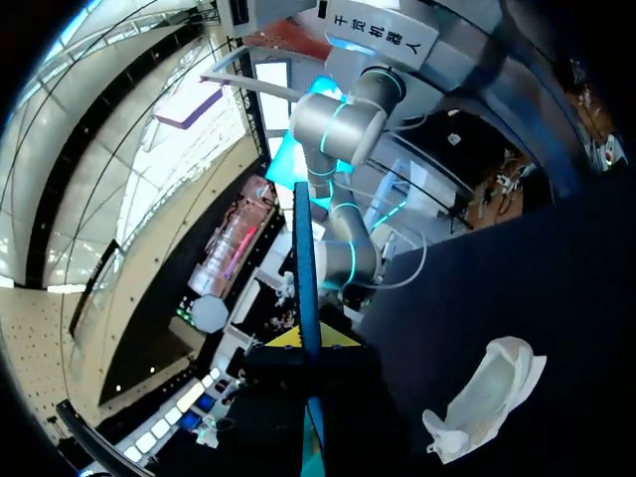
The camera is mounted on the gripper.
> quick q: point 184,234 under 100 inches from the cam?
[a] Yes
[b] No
b
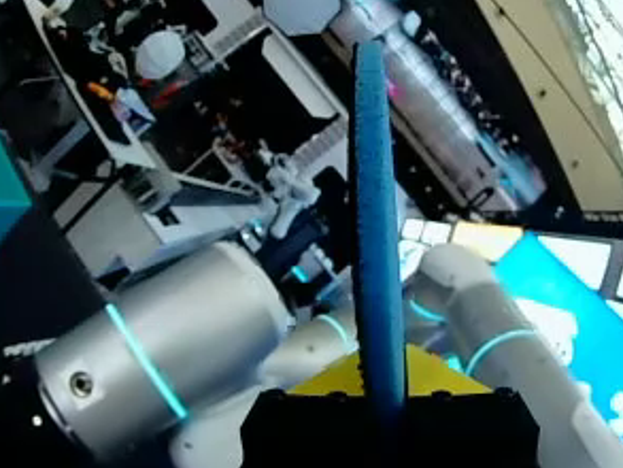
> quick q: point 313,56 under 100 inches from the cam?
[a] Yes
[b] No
b
